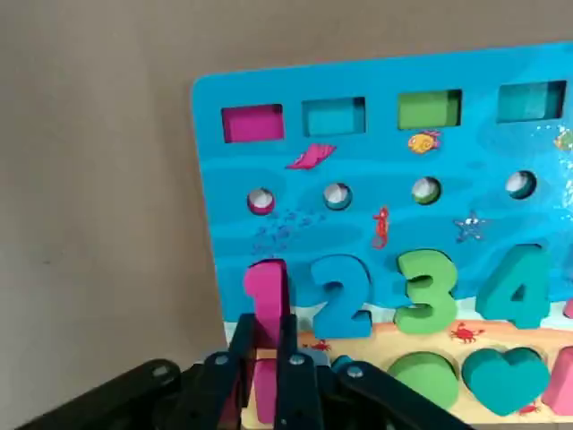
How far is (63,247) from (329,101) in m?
0.140

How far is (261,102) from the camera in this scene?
0.432 ft

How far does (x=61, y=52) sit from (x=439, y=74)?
0.148m

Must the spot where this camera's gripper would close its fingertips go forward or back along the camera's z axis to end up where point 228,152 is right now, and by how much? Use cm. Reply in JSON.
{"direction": "back", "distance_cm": 1.9}

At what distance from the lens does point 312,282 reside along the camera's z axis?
0.501 feet

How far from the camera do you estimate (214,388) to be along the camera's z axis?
9.2 cm

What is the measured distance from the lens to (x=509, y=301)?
0.492 ft

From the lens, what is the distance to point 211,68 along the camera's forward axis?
0.450 ft

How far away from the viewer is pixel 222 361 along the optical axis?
0.108m

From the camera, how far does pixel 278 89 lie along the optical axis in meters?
0.130

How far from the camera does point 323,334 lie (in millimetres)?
158

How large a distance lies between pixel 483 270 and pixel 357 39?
10.9cm

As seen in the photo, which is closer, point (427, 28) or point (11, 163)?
point (427, 28)

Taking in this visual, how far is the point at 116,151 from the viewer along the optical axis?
5.87 inches

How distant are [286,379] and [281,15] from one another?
0.126 meters

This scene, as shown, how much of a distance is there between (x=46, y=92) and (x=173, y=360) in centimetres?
13.8

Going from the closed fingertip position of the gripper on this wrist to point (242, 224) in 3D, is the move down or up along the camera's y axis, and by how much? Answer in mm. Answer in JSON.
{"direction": "up", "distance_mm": 49}

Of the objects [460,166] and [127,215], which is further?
[127,215]

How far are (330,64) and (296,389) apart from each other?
4.26 inches

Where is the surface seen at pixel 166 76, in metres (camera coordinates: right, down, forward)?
(-0.049, -0.058, 0.139)

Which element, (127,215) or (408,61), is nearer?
(408,61)

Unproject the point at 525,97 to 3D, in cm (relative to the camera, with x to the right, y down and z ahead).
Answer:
(9.0, -4.6, 13.0)

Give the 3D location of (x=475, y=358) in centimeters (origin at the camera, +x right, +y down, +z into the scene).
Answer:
(8.7, 6.5, 16.0)

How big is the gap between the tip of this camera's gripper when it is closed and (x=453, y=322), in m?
0.084

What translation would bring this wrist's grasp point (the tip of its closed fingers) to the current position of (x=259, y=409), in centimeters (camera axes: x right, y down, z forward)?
(-0.5, 3.9, 0.6)
